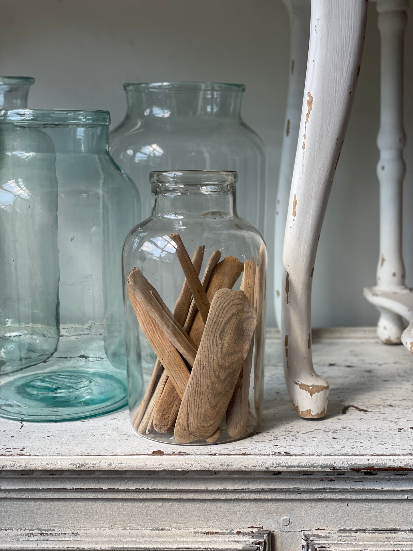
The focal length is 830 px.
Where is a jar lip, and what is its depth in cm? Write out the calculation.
Pixel: (184, 87)
Edge pixels: (123, 86), (244, 87)
Span in pixels = √((244 - 123)² + (87 - 86)²) = 121 px
Actual span ≈ 15.0 cm
Depth = focal length · actual span / span in pixels = 830 · 15.0 / 121 = 102.9 cm
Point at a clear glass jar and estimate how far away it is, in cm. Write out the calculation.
Pixel: (184, 334)
Edge pixels: (193, 171), (195, 442)
Span in pixels = √((195 - 193)² + (442 - 171)²) = 271 px
Actual span ≈ 27.9 cm
Depth = focal length · actual span / span in pixels = 830 · 27.9 / 271 = 85.5 cm
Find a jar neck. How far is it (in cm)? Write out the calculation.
Pixel: (182, 104)
Edge pixels: (127, 104), (240, 104)
Span in pixels = 240 - 127 = 113 px
Actual span ≈ 14.3 cm
Depth = focal length · actual span / span in pixels = 830 · 14.3 / 113 = 105.0 cm
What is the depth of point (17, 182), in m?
0.909
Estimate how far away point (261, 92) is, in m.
1.204
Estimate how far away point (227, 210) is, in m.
0.885
